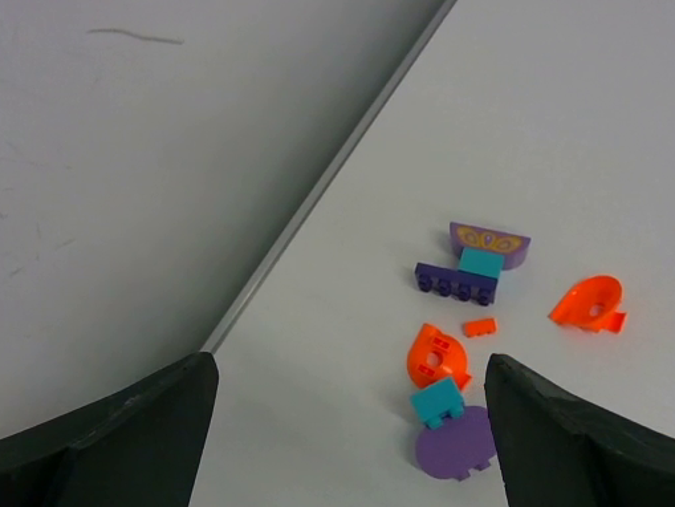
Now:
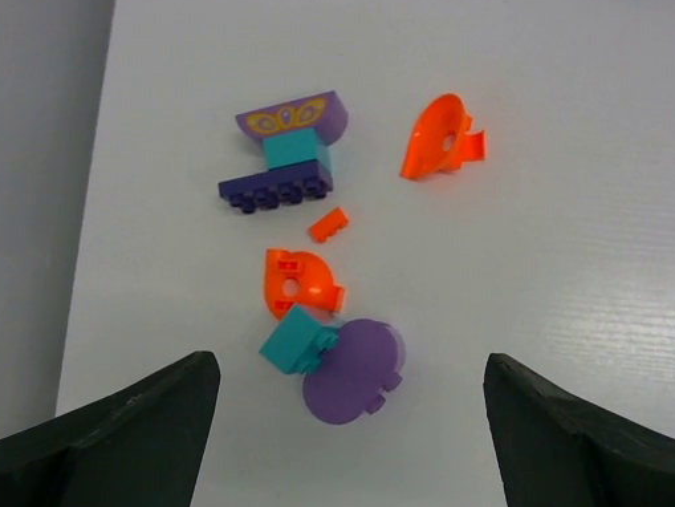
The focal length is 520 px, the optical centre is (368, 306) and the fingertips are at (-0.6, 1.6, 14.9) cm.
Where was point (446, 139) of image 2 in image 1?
[594, 306]
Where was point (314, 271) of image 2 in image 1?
[456, 355]
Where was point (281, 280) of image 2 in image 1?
[428, 351]
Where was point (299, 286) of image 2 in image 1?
[440, 361]
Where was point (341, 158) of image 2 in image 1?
[507, 283]
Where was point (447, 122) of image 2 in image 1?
[601, 295]
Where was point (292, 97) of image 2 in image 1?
[497, 228]
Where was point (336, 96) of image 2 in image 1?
[529, 242]
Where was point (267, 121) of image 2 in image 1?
[472, 236]
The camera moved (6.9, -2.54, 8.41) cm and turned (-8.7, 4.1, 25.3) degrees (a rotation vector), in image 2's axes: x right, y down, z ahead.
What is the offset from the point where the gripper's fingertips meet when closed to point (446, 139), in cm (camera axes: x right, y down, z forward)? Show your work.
Same point in image 1: (594, 306)
Lens distortion: small
With the camera's turn undone = (594, 306) rotated by (8.7, -4.1, -25.3) degrees = (519, 141)
Disparity in x = 519 - 446 = 73 px
Pixels from centre = 519 - 368 = 151 px
Depth = (focal length * move right - pixels from centre * move ahead) / disparity = (520 * 6.9 - 151 * 8.41) / 73 = (3588 - 1269.91) / 73 = 2318.09 / 73 = 31.8 cm
Right of the camera = (x - centre x) * depth / focal length = (446 - 368) * 31.8 / 520 = 4.8 cm
Down from the camera = (y - centre y) * depth / focal length = (139 - 306) * 31.8 / 520 = -10.2 cm
Offset = (right, down, depth) - fingertips = (4.8, -10.2, 31.8) - (-0.6, 1.6, 14.9) = (5.4, -11.8, 16.9) cm
Between the fingers? no
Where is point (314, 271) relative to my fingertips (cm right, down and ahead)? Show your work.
Same point in image 1: (456, 355)
Lens distortion: small
With the camera's turn undone = (456, 355) rotated by (8.7, -4.1, -25.3) degrees = (415, 244)
Disparity in x = 415 - 314 = 101 px
Pixels from centre = 415 - 368 = 47 px
Depth = (focal length * move right - pixels from centre * move ahead) / disparity = (520 * 6.9 - 47 * 8.41) / 101 = (3588 - 395.27) / 101 = 3192.73 / 101 = 31.6 cm
Right of the camera = (x - centre x) * depth / focal length = (314 - 368) * 31.6 / 520 = -3.3 cm
Down from the camera = (y - centre y) * depth / focal length = (271 - 306) * 31.6 / 520 = -2.1 cm
Offset = (right, down, depth) - fingertips = (-3.3, -2.1, 31.6) - (-0.6, 1.6, 14.9) = (-2.7, -3.7, 16.7) cm
Between the fingers? no
